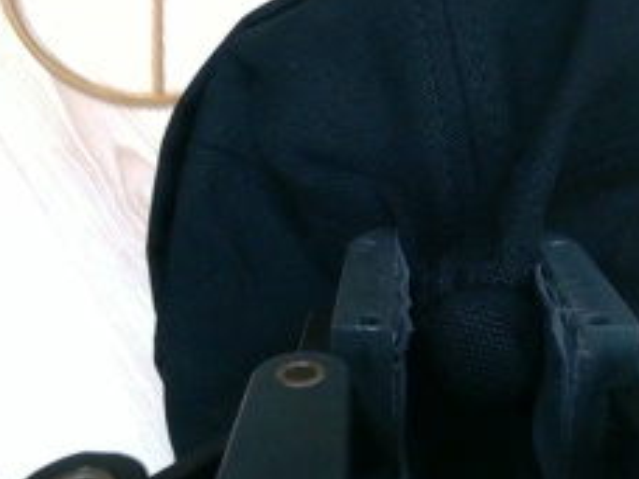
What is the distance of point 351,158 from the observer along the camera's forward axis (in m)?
0.130

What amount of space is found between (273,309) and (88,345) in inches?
7.04

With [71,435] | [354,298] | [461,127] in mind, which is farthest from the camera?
[71,435]

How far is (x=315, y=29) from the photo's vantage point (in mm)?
144

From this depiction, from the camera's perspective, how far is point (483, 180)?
0.116 meters

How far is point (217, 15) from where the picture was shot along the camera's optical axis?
12.46 inches

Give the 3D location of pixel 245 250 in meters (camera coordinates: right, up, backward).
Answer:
(-0.018, -0.003, -0.161)

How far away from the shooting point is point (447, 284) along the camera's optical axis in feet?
0.346

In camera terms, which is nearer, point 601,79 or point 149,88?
point 601,79

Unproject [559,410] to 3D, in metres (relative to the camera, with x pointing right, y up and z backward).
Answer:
(0.033, -0.024, -0.081)

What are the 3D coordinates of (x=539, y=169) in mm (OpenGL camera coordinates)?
(41, 13, -109)

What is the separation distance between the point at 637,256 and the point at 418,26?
0.246ft

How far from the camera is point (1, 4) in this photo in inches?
12.94

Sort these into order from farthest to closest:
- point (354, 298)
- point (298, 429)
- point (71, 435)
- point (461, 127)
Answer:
point (71, 435), point (461, 127), point (354, 298), point (298, 429)

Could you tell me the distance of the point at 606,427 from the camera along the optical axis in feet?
0.246

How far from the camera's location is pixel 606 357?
0.241 feet

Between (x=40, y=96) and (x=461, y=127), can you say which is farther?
(x=40, y=96)

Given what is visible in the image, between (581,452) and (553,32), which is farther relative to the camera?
(553,32)

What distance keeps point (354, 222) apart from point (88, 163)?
0.221m

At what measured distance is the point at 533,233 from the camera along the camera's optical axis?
104 millimetres

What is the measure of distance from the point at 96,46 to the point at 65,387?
167mm

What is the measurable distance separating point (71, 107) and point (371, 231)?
244mm

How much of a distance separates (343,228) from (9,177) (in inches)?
9.53
